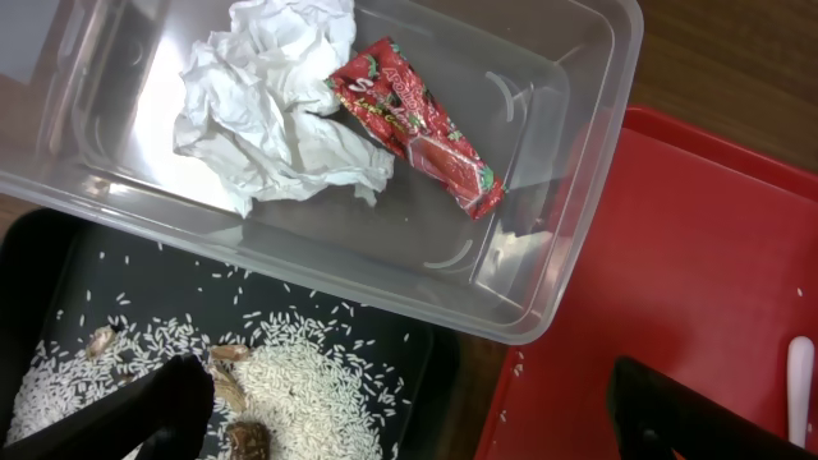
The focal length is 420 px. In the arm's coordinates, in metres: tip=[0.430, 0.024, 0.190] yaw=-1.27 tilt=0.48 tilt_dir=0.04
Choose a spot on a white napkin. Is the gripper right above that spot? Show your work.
White napkin: at (279, 152)
Where the gripper would land: (379, 305)
Offset right in the image ≈ -0.056 m
Offset up in the image ≈ 0.080 m
Image right, in the arm's axes = (cos(yaw), sin(yaw)) = (cos(-1.27), sin(-1.27)) = (0.296, -0.955)
Image up, in the arm's axes = (-sin(yaw), cos(yaw)) = (0.955, 0.296)
Move = offset right · image right + offset up · image up = -0.056 · (0.296, -0.955) + 0.080 · (0.955, 0.296) = (0.060, 0.077) m
New position = tip + move = (0.430, 0.024) + (0.060, 0.077) = (0.490, 0.101) m
Length of the move = √(0.060² + 0.077²) = 0.098 m
Lined up (within 0.02 m)? 0.098 ≥ 0.02, so no
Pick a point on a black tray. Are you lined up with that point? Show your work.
Black tray: at (55, 268)
Where the gripper would land: (379, 305)
Offset right in the image ≈ -0.199 m
Offset up in the image ≈ 0.009 m
Image right, in the arm's axes = (cos(yaw), sin(yaw)) = (cos(-1.27), sin(-1.27)) = (0.296, -0.955)
Image up, in the arm's axes = (-sin(yaw), cos(yaw)) = (0.955, 0.296)
Move = offset right · image right + offset up · image up = -0.199 · (0.296, -0.955) + 0.009 · (0.955, 0.296) = (-0.050, 0.193) m
New position = tip + move = (0.430, 0.024) + (-0.050, 0.193) = (0.380, 0.217) m
Length of the move = √((-0.050)² + 0.193²) = 0.199 m
Lined up (within 0.02 m)? 0.199 ≥ 0.02, so no
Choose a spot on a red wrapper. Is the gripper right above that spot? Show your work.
Red wrapper: at (378, 87)
Where the gripper would land: (379, 305)
Offset right in the image ≈ 0.003 m
Offset up in the image ≈ 0.129 m
Image right, in the arm's axes = (cos(yaw), sin(yaw)) = (cos(-1.27), sin(-1.27)) = (0.296, -0.955)
Image up, in the arm's axes = (-sin(yaw), cos(yaw)) = (0.955, 0.296)
Move = offset right · image right + offset up · image up = 0.003 · (0.296, -0.955) + 0.129 · (0.955, 0.296) = (0.124, 0.035) m
New position = tip + move = (0.430, 0.024) + (0.124, 0.035) = (0.554, 0.059) m
Length of the move = √(0.124² + 0.035²) = 0.129 m
Lined up (within 0.02 m)? 0.129 ≥ 0.02, so no
